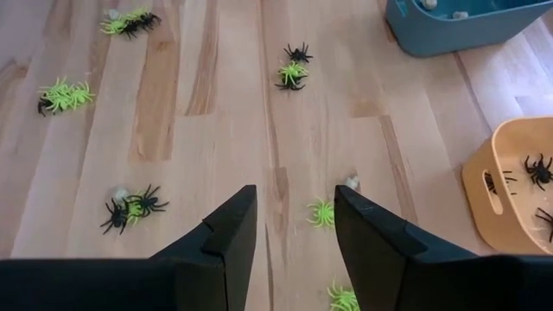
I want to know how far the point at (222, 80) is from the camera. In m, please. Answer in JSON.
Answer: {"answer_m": 0.306}
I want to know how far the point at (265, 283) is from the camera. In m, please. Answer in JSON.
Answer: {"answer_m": 0.224}
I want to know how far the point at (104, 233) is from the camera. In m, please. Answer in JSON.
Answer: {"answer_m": 0.243}
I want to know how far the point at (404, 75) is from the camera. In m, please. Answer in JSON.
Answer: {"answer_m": 0.301}
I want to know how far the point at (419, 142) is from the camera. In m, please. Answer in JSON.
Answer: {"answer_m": 0.269}
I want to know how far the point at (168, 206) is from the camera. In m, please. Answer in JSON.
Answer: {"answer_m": 0.252}
